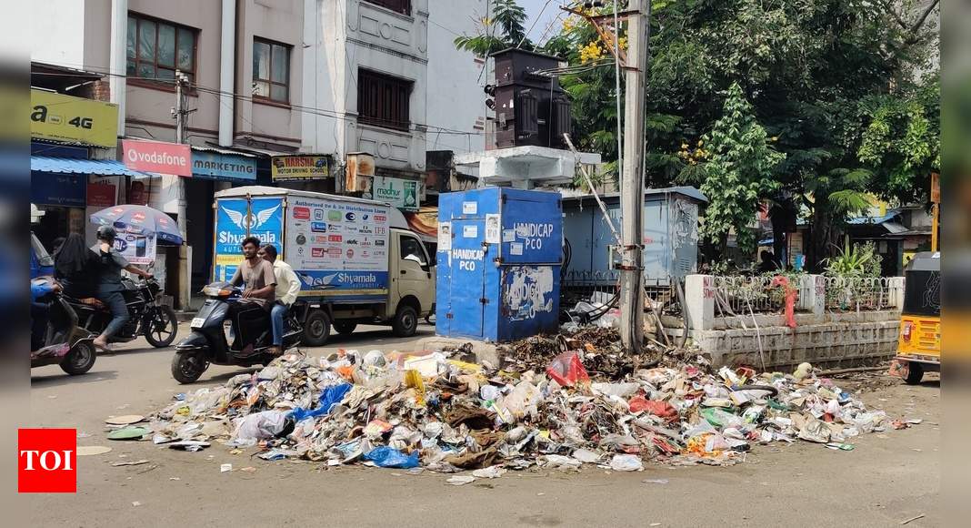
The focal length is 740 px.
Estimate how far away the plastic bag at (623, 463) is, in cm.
639.1
